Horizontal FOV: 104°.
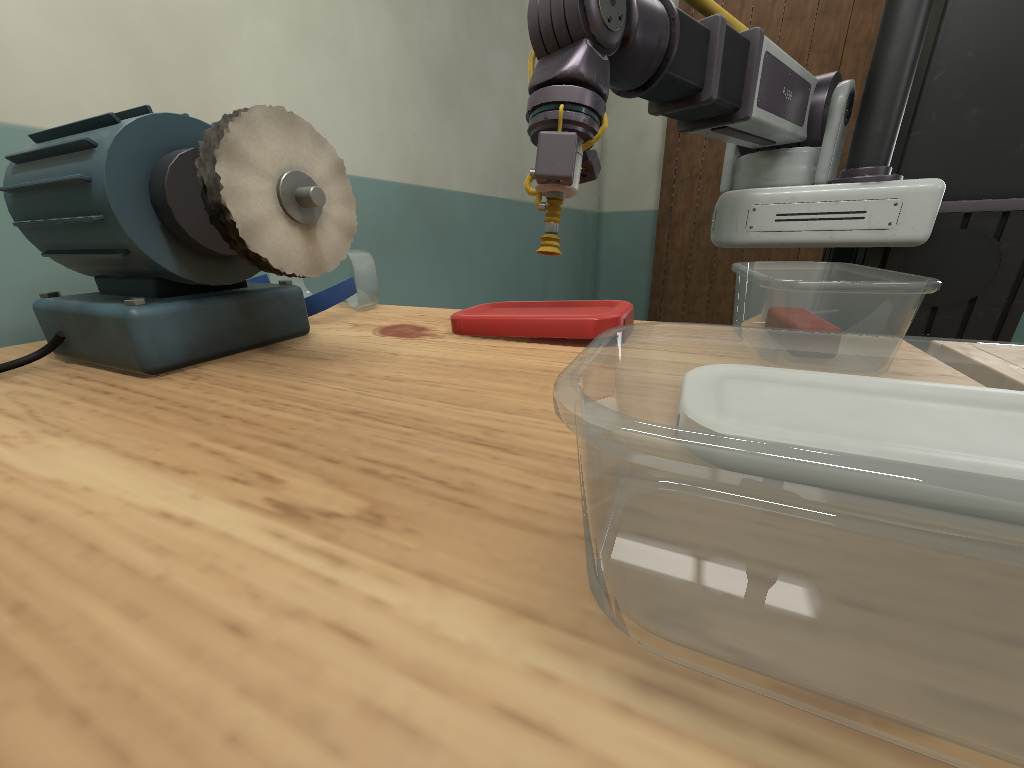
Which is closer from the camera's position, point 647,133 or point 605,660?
point 605,660

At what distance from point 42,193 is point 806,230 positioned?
85.4 centimetres

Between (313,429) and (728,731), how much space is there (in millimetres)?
194

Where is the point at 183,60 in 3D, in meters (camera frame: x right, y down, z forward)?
(-0.421, -0.414, 0.511)

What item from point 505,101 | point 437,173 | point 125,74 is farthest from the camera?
point 505,101

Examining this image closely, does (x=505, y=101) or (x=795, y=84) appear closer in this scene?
(x=795, y=84)

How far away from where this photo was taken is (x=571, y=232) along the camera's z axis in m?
2.10

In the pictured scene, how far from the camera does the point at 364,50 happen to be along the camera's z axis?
30.03 inches

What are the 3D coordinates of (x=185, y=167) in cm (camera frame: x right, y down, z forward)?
(-21.8, -14.4, 26.6)

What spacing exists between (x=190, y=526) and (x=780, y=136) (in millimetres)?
883

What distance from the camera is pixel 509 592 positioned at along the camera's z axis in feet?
0.35

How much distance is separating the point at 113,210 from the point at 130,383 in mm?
112

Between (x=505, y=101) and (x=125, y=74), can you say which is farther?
(x=505, y=101)

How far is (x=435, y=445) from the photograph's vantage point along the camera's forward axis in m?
0.18

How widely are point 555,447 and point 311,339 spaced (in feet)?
0.98

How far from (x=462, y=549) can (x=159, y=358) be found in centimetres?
29.2

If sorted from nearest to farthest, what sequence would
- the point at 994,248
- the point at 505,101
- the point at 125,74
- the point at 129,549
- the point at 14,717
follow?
the point at 14,717, the point at 129,549, the point at 125,74, the point at 994,248, the point at 505,101

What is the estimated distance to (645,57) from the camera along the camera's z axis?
0.37 m

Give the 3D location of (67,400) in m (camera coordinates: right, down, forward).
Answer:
(-0.275, 0.010, 0.247)

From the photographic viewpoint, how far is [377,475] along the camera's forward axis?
0.16 metres

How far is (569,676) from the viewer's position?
0.285 ft

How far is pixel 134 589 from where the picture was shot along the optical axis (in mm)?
111

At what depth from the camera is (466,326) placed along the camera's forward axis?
37.1cm
